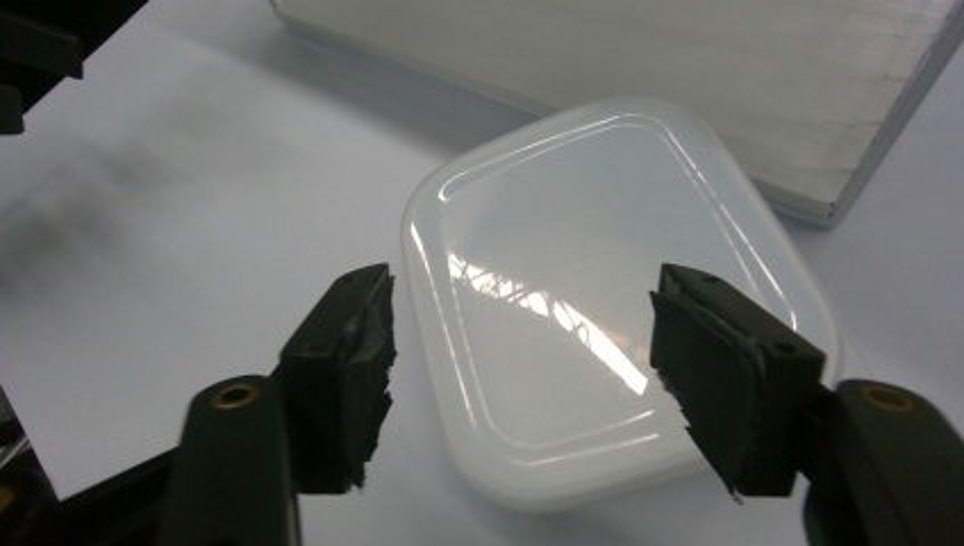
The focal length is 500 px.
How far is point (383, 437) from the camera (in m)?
0.220
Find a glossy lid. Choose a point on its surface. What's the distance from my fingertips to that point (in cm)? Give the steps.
Where the fingertips would meet: at (520, 301), depth ≈ 11.2 cm
Glossy lid: at (610, 192), depth ≈ 16.5 cm
Forward = object depth − fingertip depth = 16.5 − 11.2 = 5.3 cm
Right of the fingertips ≈ 3.4 cm
Down from the fingertips ≈ -3.3 cm
Total distance = √(forward² + right² + down²) = √(5.3² + 3.4² + (-3.3)²) = 7.1 cm
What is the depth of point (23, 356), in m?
0.310
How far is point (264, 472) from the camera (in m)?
0.055
